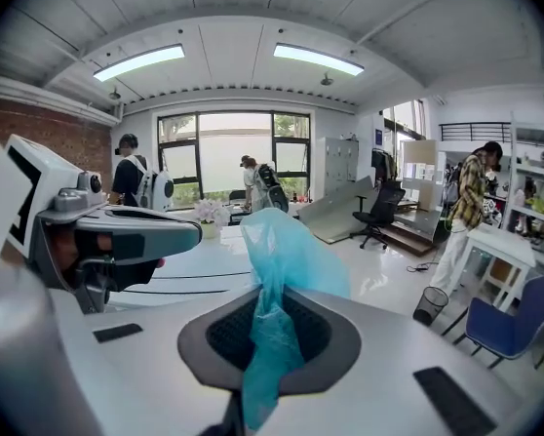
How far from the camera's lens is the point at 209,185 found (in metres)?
3.12

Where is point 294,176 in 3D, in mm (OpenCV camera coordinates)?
(552, -1015, 3462)

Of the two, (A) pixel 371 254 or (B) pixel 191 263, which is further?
(A) pixel 371 254

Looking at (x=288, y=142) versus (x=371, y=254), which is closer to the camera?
(x=371, y=254)

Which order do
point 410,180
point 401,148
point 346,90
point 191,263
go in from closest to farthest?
1. point 191,263
2. point 346,90
3. point 410,180
4. point 401,148

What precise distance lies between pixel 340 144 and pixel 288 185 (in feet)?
4.98

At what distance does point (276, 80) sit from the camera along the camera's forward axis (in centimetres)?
209.8

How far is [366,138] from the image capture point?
326.0 cm

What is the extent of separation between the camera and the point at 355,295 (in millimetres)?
1213

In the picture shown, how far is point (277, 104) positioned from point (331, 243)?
9.698ft

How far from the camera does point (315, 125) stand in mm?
2944

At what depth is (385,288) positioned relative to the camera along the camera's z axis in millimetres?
1208

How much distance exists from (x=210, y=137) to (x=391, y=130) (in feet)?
17.70

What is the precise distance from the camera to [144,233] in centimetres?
9.2

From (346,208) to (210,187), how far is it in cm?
295.0

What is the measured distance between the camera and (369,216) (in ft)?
7.01

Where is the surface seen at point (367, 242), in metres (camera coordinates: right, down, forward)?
(1.558, 0.409, 2.164)

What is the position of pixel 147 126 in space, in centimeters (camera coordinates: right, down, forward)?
(-260.0, -188.2, 222.3)

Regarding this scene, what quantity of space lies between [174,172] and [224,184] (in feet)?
3.85

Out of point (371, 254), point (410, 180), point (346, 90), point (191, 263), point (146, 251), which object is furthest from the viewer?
point (410, 180)

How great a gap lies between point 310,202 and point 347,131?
6.795ft

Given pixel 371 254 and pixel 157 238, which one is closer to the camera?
pixel 157 238

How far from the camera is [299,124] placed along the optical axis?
3131 millimetres
